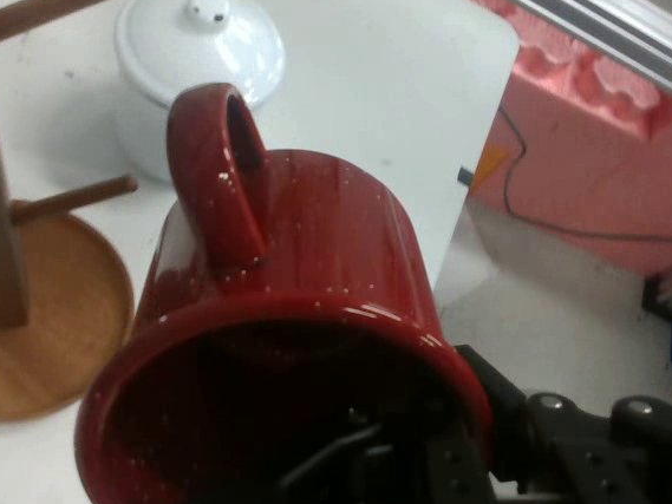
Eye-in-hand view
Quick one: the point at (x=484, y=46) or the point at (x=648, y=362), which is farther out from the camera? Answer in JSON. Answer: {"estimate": "point at (x=648, y=362)"}
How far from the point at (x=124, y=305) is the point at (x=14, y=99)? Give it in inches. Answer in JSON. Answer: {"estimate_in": 7.4}
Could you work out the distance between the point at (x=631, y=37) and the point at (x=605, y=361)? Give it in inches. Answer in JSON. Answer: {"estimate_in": 24.8}
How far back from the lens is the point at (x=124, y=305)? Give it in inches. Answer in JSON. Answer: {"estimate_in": 18.7}
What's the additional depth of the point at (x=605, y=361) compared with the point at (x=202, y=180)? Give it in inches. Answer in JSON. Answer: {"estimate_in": 47.3}
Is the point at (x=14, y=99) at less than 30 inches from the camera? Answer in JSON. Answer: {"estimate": true}
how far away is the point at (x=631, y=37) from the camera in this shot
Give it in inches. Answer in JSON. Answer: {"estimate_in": 37.1}
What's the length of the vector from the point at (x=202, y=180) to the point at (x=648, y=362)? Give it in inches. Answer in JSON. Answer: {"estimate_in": 55.0}
